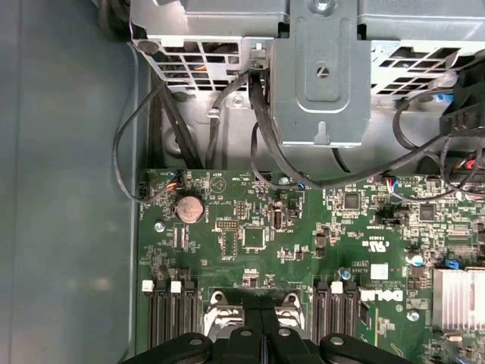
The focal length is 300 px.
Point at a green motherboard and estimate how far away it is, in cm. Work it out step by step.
Position in the image: (358, 244)
Edges: (138, 260), (434, 271)
Size in pixels = sqrt((434 - 138)**2 + (271 - 260)**2) = 296 px
Actual size ~ 22.7 cm
Distance = focal length * actual size / size in pixels = 300 * 22.7 / 296 = 23.0 cm
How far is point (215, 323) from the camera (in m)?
0.22
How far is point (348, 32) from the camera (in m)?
0.15
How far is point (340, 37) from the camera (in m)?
0.15
